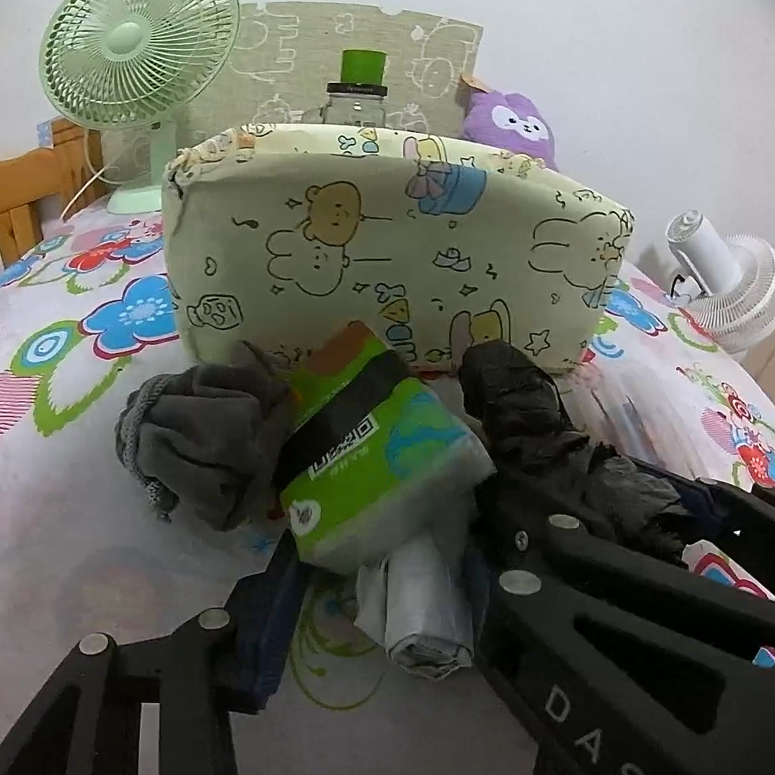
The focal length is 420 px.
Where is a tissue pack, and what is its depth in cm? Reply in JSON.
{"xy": [372, 452], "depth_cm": 10.7}
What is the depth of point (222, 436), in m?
0.11
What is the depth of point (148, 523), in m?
0.12
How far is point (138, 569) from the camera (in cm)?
11.3
